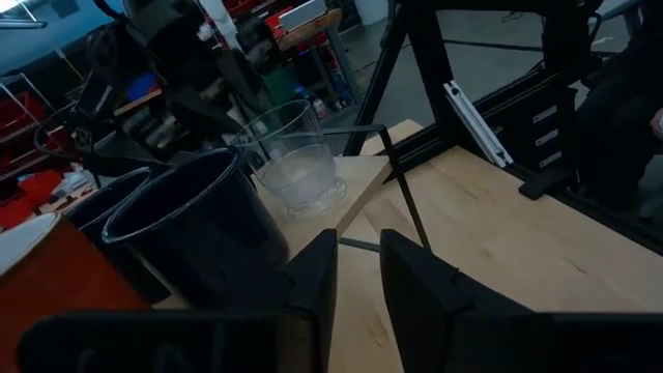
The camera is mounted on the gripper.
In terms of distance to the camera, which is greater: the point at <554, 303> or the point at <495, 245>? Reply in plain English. The farther one is the point at <495, 245>.
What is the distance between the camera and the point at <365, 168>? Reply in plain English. Estimated at 32.2 centimeters.
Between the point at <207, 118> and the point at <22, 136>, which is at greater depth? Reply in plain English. The point at <22, 136> is deeper.
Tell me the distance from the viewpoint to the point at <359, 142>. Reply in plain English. It's roughly 51.5 centimeters from the lens.
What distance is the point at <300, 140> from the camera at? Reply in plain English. About 28.1 centimeters.
